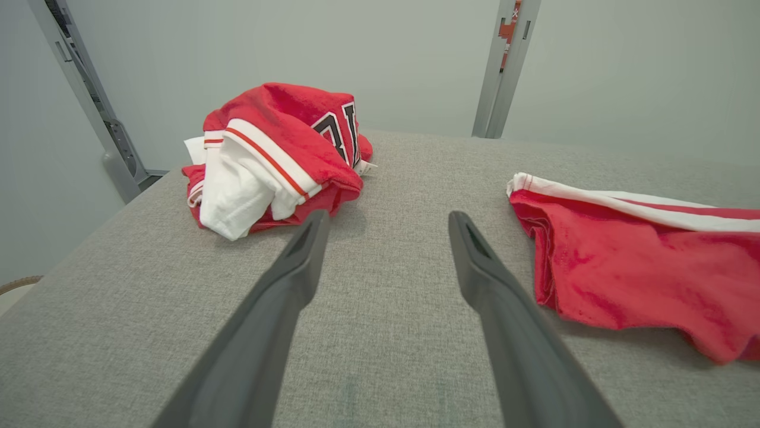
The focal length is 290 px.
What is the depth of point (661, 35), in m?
0.57
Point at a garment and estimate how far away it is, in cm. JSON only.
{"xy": [288, 150], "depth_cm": 20.7}
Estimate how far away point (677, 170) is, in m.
0.36
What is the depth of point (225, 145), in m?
0.24
